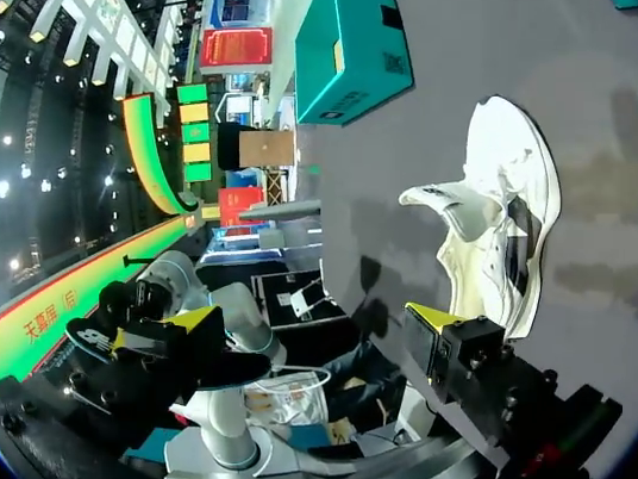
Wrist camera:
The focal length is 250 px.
What is the depth value of the point at 199,144? Measure in m.
6.40 m
Based on this photo, what's the distance between the point at 156,190 and the point at 183,117? Measure in m.
2.34 m
What's the z-distance of the point at 183,117 from the camera? Measure in m.
6.04 m
Give the depth of the point at 157,29 relative to the camera. Measure in m.
4.64 m
Give an estimate of the distance between the point at 199,144 and the point at 267,247. Measure in m.
3.67 m
